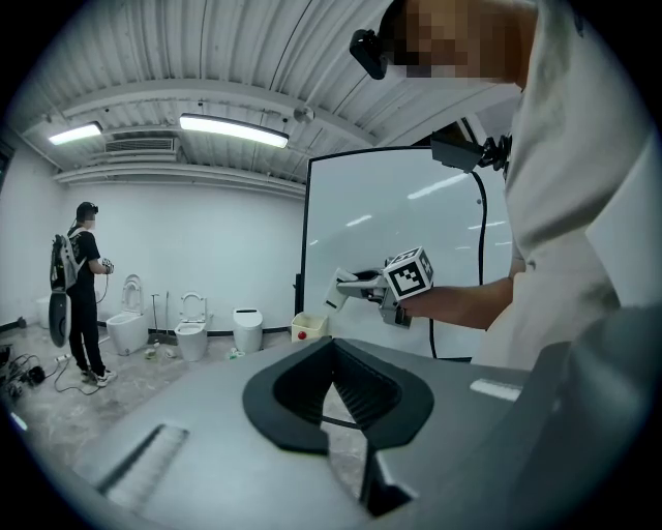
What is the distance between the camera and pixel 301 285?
2.208 feet

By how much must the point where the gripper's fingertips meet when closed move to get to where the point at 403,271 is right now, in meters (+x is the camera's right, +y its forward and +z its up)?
(0.116, 0.141, 0.039)

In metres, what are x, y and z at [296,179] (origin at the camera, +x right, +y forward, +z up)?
(-0.663, 2.755, 1.617)

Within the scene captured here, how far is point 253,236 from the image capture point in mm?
2564

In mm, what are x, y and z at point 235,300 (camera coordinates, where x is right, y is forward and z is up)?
(-1606, 2350, -629)

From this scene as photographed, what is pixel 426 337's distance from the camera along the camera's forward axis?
50.4 cm

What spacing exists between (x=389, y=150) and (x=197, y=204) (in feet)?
9.64

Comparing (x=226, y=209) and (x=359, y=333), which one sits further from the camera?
(x=226, y=209)

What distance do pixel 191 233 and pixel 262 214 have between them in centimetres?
125.0

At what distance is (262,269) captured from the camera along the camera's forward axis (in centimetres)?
262.8

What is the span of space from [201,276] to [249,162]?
2.08m

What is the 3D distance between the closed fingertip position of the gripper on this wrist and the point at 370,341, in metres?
0.55

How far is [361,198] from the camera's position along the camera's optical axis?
61.5 cm

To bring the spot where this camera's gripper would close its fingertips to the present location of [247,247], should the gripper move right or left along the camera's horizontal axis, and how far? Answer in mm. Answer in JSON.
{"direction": "left", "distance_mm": 1446}

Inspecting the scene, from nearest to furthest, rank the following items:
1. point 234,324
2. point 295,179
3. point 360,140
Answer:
1. point 360,140
2. point 234,324
3. point 295,179

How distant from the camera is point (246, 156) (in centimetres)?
208.1

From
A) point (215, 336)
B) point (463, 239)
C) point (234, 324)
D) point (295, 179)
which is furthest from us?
point (295, 179)

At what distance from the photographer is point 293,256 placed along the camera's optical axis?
2947mm

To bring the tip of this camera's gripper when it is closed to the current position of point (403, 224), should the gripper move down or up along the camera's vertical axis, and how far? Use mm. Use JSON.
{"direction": "up", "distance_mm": 205}

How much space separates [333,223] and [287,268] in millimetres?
2390

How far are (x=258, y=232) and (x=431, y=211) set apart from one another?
270.3cm

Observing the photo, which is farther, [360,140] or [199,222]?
[199,222]

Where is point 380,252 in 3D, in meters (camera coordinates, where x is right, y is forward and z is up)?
(0.189, 0.581, 0.044)

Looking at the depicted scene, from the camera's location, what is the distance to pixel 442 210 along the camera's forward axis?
1.681ft

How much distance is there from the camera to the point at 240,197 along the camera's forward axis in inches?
95.78

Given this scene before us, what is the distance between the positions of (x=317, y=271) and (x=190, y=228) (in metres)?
2.67

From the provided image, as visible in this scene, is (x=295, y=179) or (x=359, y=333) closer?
(x=359, y=333)
